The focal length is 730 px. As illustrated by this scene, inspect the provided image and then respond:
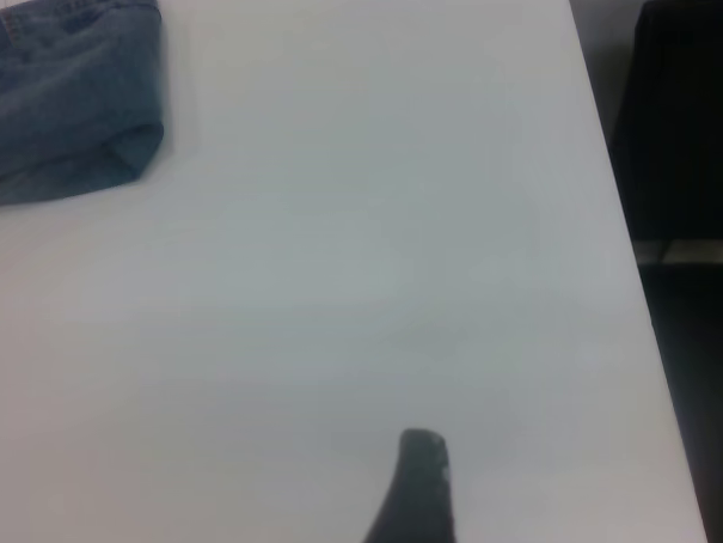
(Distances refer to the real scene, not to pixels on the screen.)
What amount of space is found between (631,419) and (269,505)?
0.220 m

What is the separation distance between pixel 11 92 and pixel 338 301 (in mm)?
303

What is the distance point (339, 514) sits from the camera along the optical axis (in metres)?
0.408

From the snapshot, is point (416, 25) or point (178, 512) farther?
point (416, 25)

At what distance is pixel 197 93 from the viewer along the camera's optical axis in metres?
0.600

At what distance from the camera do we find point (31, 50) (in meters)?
0.596

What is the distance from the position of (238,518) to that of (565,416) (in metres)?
0.201

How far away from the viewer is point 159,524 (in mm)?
407

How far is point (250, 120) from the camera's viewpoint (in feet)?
1.909

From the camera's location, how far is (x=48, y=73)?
0.563 m

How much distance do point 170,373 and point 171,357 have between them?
1.2cm

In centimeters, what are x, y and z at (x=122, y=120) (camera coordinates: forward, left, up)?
(53.5, 17.4, 11.0)

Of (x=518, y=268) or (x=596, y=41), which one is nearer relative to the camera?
(x=518, y=268)

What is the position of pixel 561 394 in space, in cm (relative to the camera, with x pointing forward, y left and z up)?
(44.7, -12.3, -7.5)

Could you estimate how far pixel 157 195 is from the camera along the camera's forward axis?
53.9cm

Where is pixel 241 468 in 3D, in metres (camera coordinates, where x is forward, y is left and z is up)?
(0.424, 0.070, -0.115)

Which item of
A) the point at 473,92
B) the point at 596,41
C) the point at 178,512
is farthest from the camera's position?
the point at 596,41

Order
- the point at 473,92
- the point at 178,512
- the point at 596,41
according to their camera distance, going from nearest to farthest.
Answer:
the point at 178,512 < the point at 473,92 < the point at 596,41

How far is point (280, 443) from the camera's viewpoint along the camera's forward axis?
1.416ft

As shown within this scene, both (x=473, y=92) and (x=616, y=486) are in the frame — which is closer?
(x=616, y=486)

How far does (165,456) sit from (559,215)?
12.30 inches

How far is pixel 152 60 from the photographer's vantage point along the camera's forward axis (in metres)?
0.585

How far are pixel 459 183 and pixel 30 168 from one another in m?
0.310
